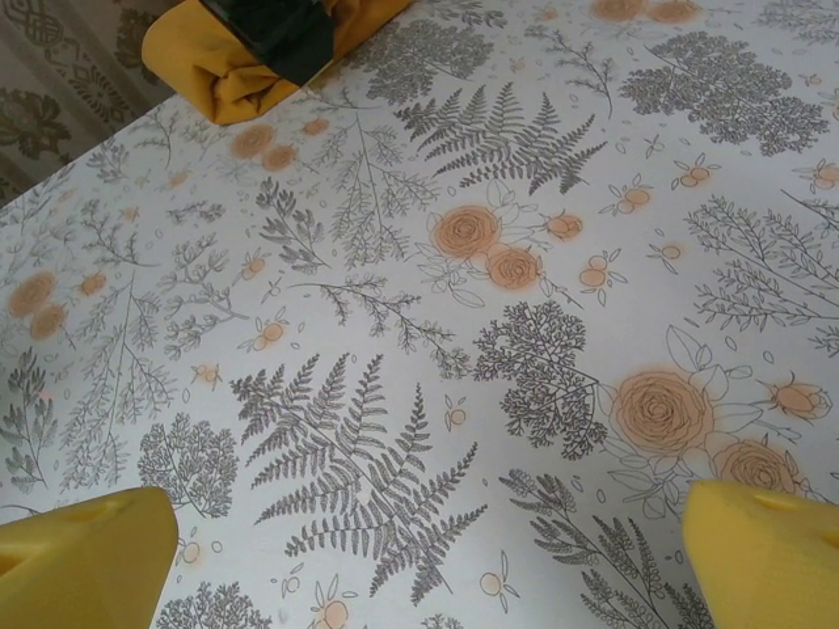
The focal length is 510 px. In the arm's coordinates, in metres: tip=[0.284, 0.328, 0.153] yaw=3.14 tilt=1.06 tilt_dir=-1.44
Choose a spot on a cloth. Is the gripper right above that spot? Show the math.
Cloth: pixel (190, 51)
Where the gripper would land: (509, 593)
Error right in the image ≈ -0.196 m
Error up in the image ≈ 0.369 m
Image right, in the arm's axes = (cos(yaw), sin(yaw)) = (cos(3.14), sin(3.14)) = (-1.000, 0.002)
Image up, in the arm's axes = (-sin(yaw), cos(yaw)) = (-0.002, -1.000)
Move = error right * image right + error up * image up = -0.196 * (-1.000, 0.002) + 0.369 * (-0.002, -1.000) = (0.195, -0.369) m
Goal = tip + move = (0.284, 0.328) + (0.195, -0.369) = (0.479, -0.041) m
Length of the move = sqrt(0.195^2 + (-0.369)^2) = 0.417 m
Lined up (within 0.02 m)? 0.417 >= 0.02, so no
